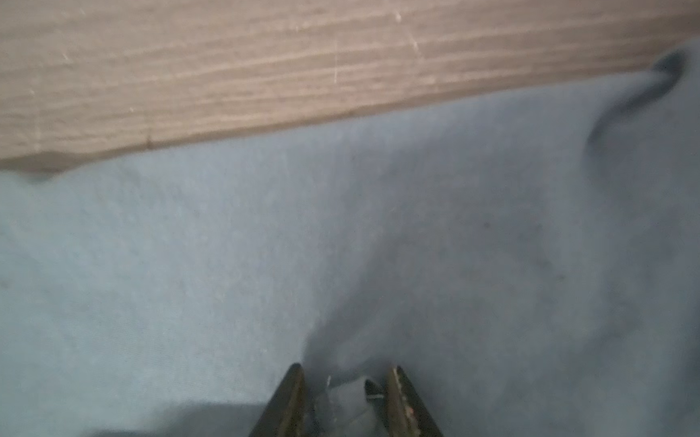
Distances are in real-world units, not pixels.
range the spot at <47, 403> to the spot at <595, 192> ... 8.5 in
the spot at <364, 415> depth (from camera) ... 3.6 in
d(the spot at <191, 283>, the spot at <376, 274>) ... 2.8 in
sensor-to-spot at <216, 101> distance ... 4.5 in
measured depth of the spot at <47, 403> ... 4.2 in
